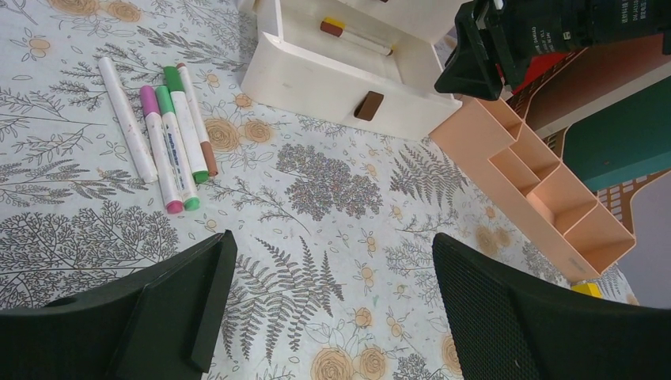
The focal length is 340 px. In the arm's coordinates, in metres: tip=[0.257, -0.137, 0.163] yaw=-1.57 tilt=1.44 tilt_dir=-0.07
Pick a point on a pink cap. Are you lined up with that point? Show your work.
Pink cap: pixel (147, 95)
Where the gripper would land, going straight down: (236, 308)
Gap right in the image ≈ -0.110 m
Gap up in the image ≈ 0.167 m
Image right, in the arm's axes = (cos(yaw), sin(yaw)) = (cos(-1.57), sin(-1.57)) = (0.001, -1.000)
Image up, in the arm's axes = (-sin(yaw), cos(yaw)) = (1.000, 0.001)
Move = gap right * image right + gap up * image up = -0.110 * (0.001, -1.000) + 0.167 * (1.000, 0.001) = (0.167, 0.110) m
New position = tip + move = (0.257, -0.137) + (0.167, 0.110) = (0.424, -0.027) m
Length of the move = sqrt(0.167^2 + 0.110^2) = 0.200 m
Lined up (within 0.02 m)? 0.200 >= 0.02, so no
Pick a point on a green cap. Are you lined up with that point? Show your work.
Green cap: pixel (166, 107)
Where the gripper would land, going straight down: (236, 308)
Gap right in the image ≈ -0.092 m
Gap up in the image ≈ 0.160 m
Image right, in the arm's axes = (cos(yaw), sin(yaw)) = (cos(-1.57), sin(-1.57)) = (0.001, -1.000)
Image up, in the arm's axes = (-sin(yaw), cos(yaw)) = (1.000, 0.001)
Move = gap right * image right + gap up * image up = -0.092 * (0.001, -1.000) + 0.160 * (1.000, 0.001) = (0.160, 0.092) m
New position = tip + move = (0.257, -0.137) + (0.160, 0.092) = (0.417, -0.045) m
Length of the move = sqrt(0.160^2 + 0.092^2) = 0.185 m
Lined up (within 0.02 m)? 0.185 >= 0.02, so no
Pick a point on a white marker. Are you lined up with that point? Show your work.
White marker: pixel (138, 148)
Where the gripper would land, going straight down: (236, 308)
Gap right in the image ≈ -0.101 m
Gap up in the image ≈ 0.110 m
Image right, in the arm's axes = (cos(yaw), sin(yaw)) = (cos(-1.57), sin(-1.57)) = (0.001, -1.000)
Image up, in the arm's axes = (-sin(yaw), cos(yaw)) = (1.000, 0.001)
Move = gap right * image right + gap up * image up = -0.101 * (0.001, -1.000) + 0.110 * (1.000, 0.001) = (0.110, 0.101) m
New position = tip + move = (0.257, -0.137) + (0.110, 0.101) = (0.367, -0.036) m
Length of the move = sqrt(0.110^2 + 0.101^2) = 0.149 m
Lined up (within 0.02 m)? 0.149 >= 0.02, so no
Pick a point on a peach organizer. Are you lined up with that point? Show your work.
Peach organizer: pixel (485, 138)
Where the gripper would land, going straight down: (236, 308)
Gap right in the image ≈ 0.284 m
Gap up in the image ≈ 0.246 m
Image right, in the arm's axes = (cos(yaw), sin(yaw)) = (cos(-1.57), sin(-1.57)) = (0.001, -1.000)
Image up, in the arm's axes = (-sin(yaw), cos(yaw)) = (1.000, 0.001)
Move = gap right * image right + gap up * image up = 0.284 * (0.001, -1.000) + 0.246 * (1.000, 0.001) = (0.246, -0.284) m
New position = tip + move = (0.257, -0.137) + (0.246, -0.284) = (0.503, -0.421) m
Length of the move = sqrt(0.246^2 + (-0.284)^2) = 0.376 m
Lined up (within 0.02 m)? 0.376 >= 0.02, so no
